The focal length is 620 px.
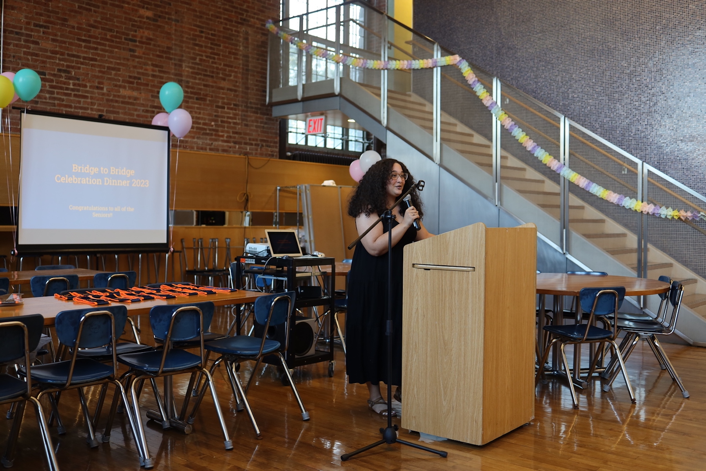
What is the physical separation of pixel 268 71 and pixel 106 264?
4311 millimetres

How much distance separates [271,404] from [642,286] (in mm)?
3056

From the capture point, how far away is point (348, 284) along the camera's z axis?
13.0 ft

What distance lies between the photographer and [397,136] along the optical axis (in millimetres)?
8914

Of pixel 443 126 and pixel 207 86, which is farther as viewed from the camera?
pixel 207 86

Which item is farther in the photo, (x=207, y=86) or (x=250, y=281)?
(x=207, y=86)

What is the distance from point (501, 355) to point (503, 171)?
4.75 metres

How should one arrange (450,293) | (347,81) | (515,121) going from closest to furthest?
1. (450,293)
2. (515,121)
3. (347,81)

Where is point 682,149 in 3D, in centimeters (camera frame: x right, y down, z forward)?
(444, -116, 841)

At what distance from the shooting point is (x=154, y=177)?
7738 millimetres

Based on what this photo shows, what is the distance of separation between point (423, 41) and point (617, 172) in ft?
10.3

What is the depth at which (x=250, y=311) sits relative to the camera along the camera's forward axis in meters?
5.29

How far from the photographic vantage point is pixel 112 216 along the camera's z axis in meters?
7.47

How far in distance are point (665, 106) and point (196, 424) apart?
7627mm

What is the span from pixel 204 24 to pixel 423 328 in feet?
26.9

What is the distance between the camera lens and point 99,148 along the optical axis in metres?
7.25

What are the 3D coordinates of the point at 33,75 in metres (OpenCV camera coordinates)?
(-3.37, -1.68, 6.58)

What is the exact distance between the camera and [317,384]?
4969mm

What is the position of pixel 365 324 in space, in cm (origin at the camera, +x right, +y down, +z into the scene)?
(8, 55, 390)

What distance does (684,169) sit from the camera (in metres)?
8.41

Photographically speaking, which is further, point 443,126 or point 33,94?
point 443,126

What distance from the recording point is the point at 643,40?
880 centimetres

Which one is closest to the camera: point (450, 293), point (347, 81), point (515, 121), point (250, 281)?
point (450, 293)
